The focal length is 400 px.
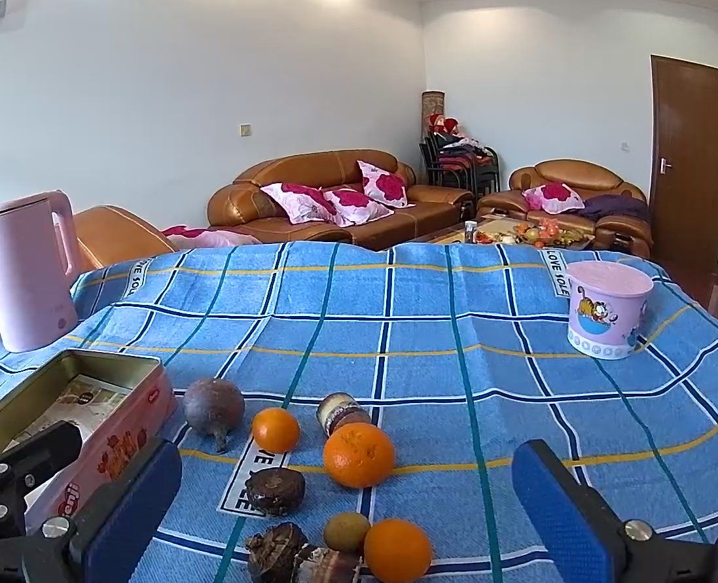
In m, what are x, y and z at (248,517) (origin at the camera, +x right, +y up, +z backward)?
(-0.070, -0.144, -0.220)

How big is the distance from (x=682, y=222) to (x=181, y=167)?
14.496 ft

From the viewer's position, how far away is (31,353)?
42.6 cm

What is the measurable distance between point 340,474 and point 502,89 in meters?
4.515

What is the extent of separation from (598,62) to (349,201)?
3.049 meters

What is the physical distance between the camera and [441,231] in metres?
3.131

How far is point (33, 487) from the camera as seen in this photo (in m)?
0.100

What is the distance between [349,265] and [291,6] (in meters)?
3.263

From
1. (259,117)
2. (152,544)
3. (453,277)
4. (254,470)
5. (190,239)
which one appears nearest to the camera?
(152,544)

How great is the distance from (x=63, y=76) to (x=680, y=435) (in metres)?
2.795

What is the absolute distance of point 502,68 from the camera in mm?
3696

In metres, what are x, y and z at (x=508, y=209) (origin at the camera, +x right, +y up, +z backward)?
(1.272, 0.716, -3.211)

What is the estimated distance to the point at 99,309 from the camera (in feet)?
1.752

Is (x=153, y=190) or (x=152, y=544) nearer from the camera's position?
(x=152, y=544)

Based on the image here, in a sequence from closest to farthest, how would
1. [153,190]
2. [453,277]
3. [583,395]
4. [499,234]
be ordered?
1. [583,395]
2. [453,277]
3. [499,234]
4. [153,190]

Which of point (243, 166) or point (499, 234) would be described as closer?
point (499, 234)

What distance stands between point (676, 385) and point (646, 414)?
6.1 centimetres

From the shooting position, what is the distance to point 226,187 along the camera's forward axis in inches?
103.25

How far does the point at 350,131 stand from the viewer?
3.534 m

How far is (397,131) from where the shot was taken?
4.051 m

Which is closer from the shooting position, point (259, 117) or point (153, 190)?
point (153, 190)

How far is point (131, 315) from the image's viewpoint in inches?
19.08

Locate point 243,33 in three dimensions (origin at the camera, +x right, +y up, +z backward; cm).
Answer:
(-83.4, 196.2, -248.5)
